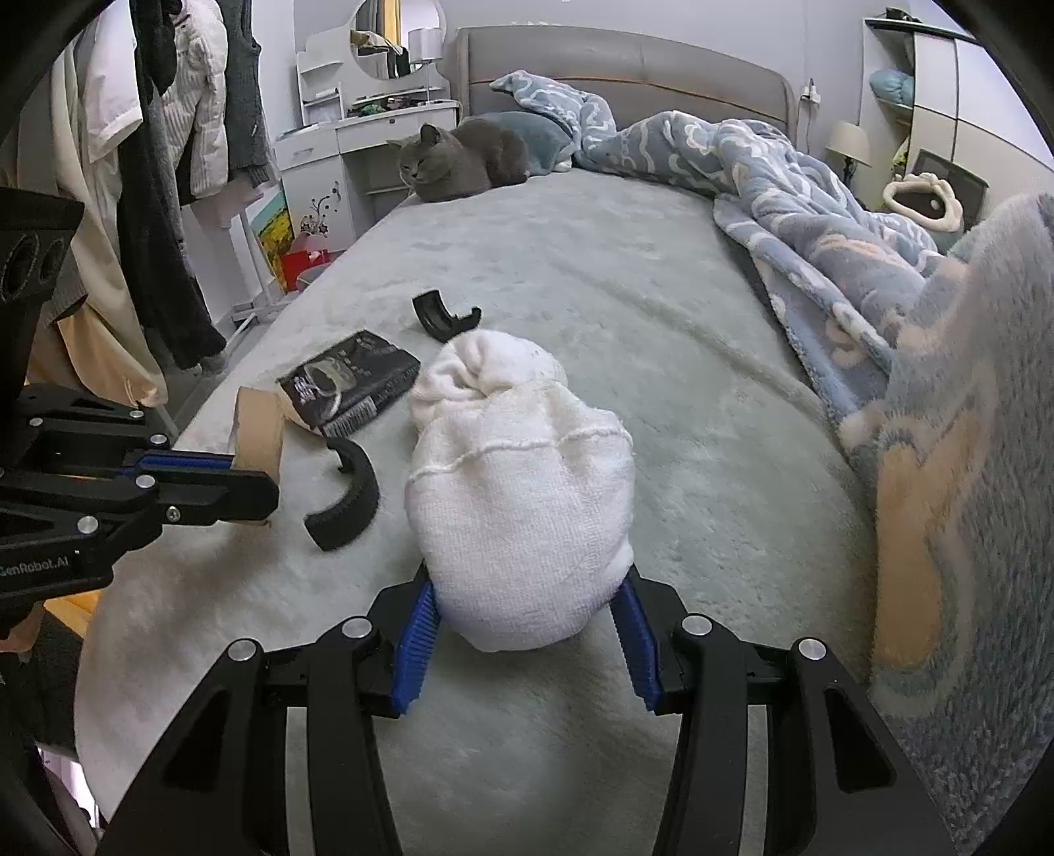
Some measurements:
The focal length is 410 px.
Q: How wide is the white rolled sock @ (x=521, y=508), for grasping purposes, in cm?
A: 5.9 cm
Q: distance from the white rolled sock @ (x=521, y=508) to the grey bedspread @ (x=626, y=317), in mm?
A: 221 mm
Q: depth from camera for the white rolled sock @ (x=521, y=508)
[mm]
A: 94 mm
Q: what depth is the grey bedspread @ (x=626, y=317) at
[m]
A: 0.274 m
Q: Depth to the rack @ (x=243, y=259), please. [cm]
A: 107.1 cm
